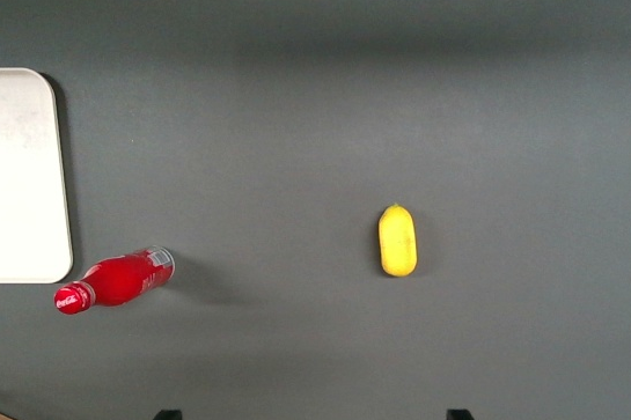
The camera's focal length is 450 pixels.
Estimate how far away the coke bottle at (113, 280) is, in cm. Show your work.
True span ≈ 5.0 cm
Endpoints: (108, 259), (120, 304)
Span in the image = √((120 − 108)² + (304 − 259)²) = 47 px
Distance from the camera = focal length × true span ÷ span in the image = 450 × 5.0 ÷ 47 = 47.9 cm
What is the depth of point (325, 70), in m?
0.542
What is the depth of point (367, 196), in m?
0.567
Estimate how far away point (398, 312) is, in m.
0.593
